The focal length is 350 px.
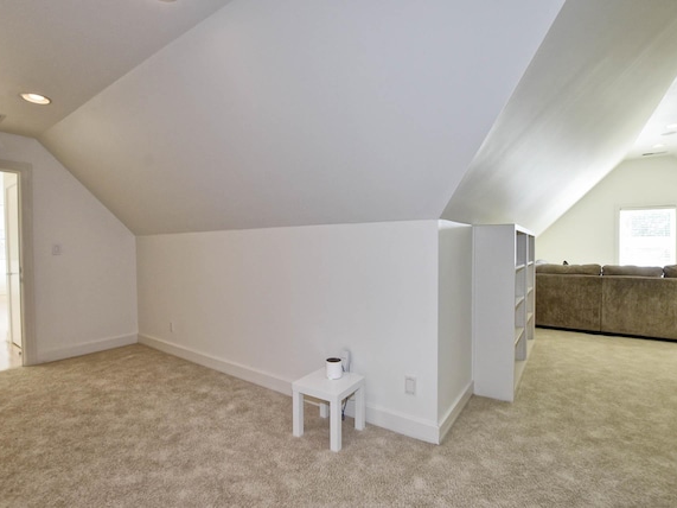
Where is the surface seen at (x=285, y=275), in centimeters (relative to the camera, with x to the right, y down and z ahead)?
(-45, 18, 286)

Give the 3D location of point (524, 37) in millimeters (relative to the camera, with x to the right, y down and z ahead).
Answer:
(702, -818, 1329)

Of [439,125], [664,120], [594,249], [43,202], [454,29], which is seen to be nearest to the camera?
[454,29]

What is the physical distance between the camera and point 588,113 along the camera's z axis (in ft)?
9.89

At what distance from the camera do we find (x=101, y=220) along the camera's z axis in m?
4.10

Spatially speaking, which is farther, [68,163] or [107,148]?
[68,163]

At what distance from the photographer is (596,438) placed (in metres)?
2.20

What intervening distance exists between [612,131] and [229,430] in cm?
493

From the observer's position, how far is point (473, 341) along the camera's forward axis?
2.88 m

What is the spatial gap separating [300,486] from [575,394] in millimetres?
2385

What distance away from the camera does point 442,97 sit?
1.58m

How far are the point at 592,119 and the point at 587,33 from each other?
189 centimetres

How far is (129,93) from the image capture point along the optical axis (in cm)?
236

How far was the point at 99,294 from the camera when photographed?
4.07 meters

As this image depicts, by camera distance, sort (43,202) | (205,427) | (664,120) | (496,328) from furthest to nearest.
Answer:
(664,120)
(43,202)
(496,328)
(205,427)

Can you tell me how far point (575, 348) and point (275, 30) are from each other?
4.48m

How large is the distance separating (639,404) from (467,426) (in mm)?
1453

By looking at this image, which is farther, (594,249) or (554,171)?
(594,249)

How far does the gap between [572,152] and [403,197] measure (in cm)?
282

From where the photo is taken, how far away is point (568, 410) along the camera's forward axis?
2.58 m

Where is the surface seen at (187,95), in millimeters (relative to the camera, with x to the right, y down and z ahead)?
(-952, -998, 2150)

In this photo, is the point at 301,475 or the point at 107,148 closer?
the point at 301,475

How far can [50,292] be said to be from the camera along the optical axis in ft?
12.1
